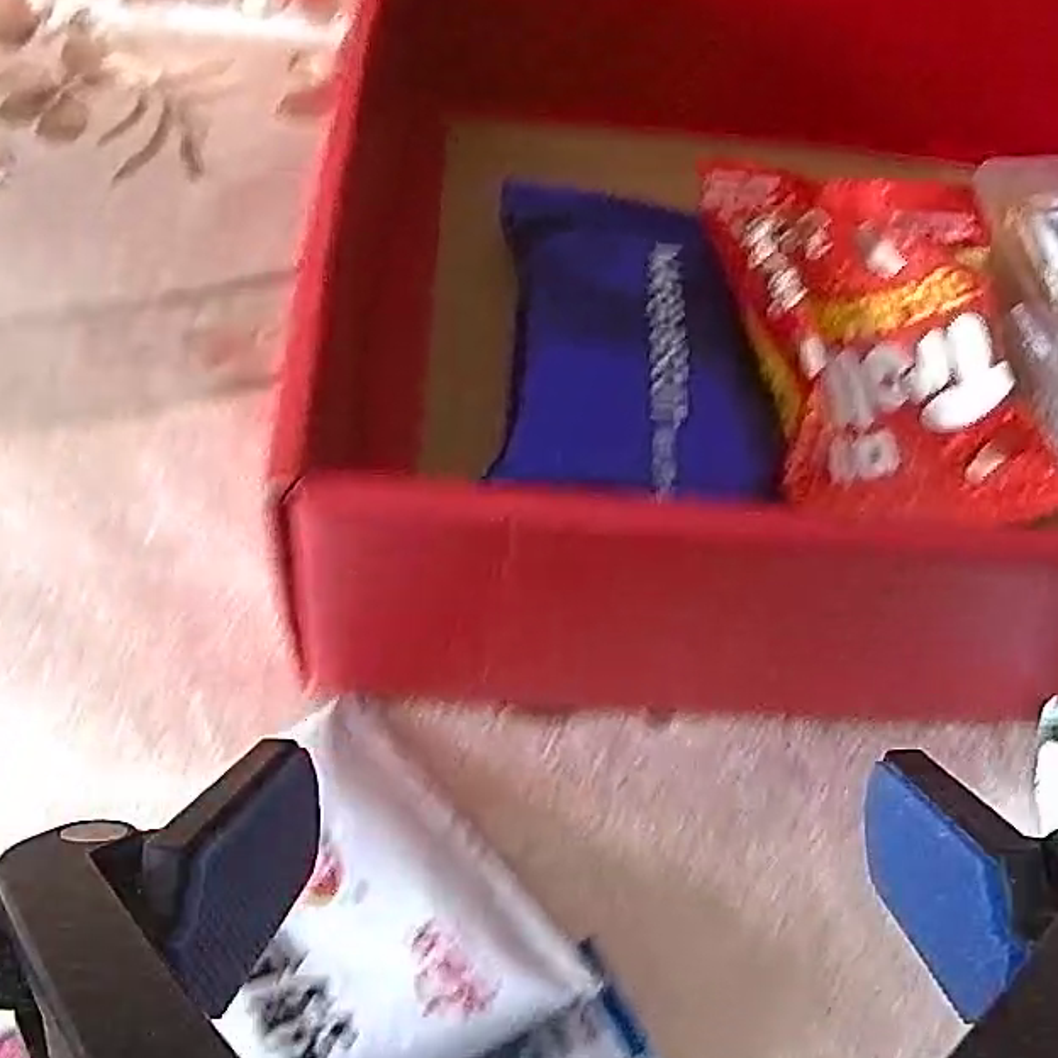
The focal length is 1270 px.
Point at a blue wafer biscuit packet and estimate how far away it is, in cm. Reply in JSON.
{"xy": [636, 389], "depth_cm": 26.8}
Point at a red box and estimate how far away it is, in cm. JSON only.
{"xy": [533, 5], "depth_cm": 30.9}
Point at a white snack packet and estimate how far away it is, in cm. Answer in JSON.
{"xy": [411, 955], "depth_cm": 19.0}
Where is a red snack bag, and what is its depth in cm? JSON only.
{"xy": [862, 282], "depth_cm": 28.0}
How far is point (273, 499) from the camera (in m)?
0.18
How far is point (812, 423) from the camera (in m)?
0.26
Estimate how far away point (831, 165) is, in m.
0.34
